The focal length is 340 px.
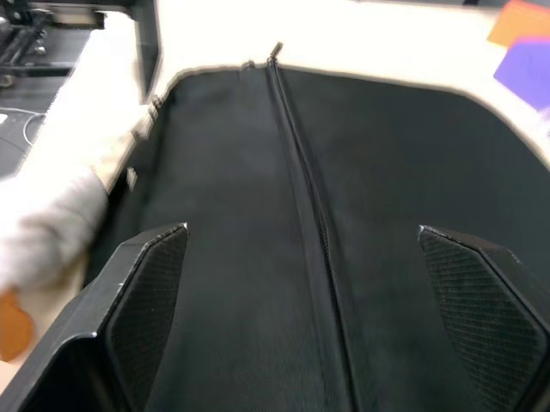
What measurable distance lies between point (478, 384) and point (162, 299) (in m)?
0.07

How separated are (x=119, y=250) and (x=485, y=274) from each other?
7.9cm

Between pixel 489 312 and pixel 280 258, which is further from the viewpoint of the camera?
pixel 280 258

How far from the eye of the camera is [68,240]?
17.0cm

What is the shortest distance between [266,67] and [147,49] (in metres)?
0.14

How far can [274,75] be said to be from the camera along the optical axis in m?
0.33

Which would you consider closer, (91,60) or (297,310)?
(297,310)

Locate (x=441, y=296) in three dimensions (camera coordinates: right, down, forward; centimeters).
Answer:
(4.5, 2.5, 9.1)

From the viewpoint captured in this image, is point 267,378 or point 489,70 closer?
point 267,378

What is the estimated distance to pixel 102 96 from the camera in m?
0.28

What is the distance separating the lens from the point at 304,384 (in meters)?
0.13

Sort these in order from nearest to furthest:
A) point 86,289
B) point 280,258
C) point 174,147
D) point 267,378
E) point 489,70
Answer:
point 86,289 → point 267,378 → point 280,258 → point 174,147 → point 489,70

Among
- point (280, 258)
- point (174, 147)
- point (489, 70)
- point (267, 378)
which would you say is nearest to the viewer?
point (267, 378)

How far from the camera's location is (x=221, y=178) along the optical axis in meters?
0.23

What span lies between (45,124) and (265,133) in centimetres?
16.7

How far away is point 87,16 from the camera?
0.740 ft

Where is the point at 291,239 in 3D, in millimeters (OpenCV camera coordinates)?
(10, 20, 191)

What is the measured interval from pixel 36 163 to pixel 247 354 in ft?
0.62

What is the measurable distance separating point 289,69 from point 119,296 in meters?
0.32

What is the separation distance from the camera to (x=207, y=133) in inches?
10.27

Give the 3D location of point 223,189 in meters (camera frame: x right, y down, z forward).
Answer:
(-0.034, -0.010, 0.222)

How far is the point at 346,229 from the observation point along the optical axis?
19.7cm

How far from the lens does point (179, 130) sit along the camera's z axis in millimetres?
260
